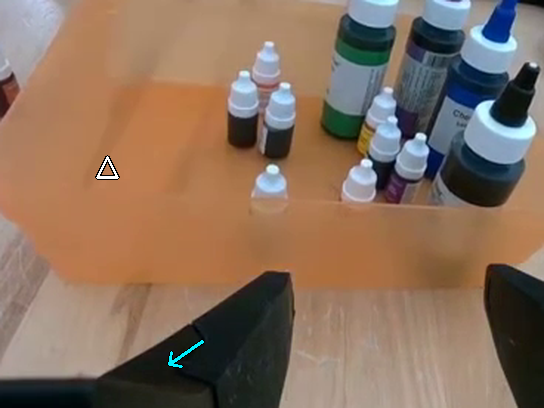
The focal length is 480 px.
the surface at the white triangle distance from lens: 11 inches
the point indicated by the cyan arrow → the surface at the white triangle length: 9 inches
